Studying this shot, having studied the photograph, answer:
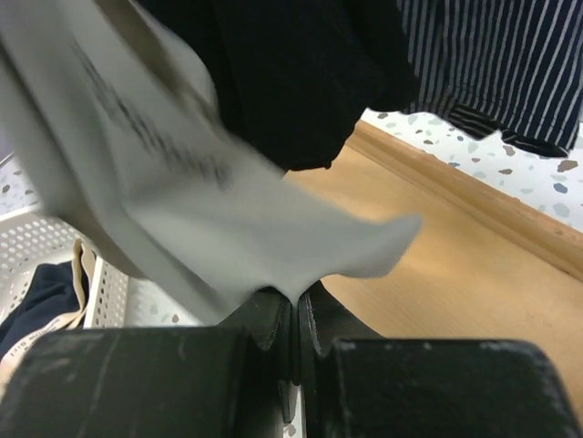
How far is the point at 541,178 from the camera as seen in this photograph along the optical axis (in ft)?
1.392

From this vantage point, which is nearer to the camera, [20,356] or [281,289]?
[281,289]

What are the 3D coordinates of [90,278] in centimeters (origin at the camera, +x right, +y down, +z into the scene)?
(-25.0, 6.5, 42.7)

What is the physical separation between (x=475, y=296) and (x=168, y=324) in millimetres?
342

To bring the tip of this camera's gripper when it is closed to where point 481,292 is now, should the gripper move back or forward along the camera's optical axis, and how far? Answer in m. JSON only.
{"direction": "forward", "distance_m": 0.212}

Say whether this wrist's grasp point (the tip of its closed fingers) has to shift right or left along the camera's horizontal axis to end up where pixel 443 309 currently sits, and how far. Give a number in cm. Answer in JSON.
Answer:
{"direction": "right", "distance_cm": 14.7}

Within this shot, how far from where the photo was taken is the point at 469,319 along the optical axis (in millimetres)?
349

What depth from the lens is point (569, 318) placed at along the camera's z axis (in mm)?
330

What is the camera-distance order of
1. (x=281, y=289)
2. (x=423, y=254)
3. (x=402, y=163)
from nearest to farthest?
1. (x=281, y=289)
2. (x=423, y=254)
3. (x=402, y=163)

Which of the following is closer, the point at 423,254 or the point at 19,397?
the point at 19,397

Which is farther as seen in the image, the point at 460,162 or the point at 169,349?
the point at 460,162

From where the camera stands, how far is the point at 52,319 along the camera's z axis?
41.7 centimetres

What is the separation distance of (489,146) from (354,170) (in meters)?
0.178

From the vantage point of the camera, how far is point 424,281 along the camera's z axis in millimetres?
380

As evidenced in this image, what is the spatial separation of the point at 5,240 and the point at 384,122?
21.88 inches

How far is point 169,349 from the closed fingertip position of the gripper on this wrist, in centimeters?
11.7

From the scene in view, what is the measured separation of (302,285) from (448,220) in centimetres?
35.0

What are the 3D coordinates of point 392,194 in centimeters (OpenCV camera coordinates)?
(11.7, -3.7, 45.1)

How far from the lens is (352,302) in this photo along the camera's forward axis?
38.4 cm

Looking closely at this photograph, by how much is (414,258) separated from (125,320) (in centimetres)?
35.4

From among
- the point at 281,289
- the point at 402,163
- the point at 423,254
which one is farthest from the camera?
the point at 402,163

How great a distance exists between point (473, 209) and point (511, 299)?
104mm

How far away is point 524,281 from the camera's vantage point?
14.07 inches

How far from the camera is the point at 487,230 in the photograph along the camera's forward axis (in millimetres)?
396

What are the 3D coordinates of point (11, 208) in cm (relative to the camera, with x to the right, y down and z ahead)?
(-50.0, -2.8, 61.5)

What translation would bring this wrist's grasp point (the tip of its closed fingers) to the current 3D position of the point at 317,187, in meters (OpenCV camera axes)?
(0.027, -0.068, 0.334)

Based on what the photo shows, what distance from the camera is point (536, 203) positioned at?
0.408 m
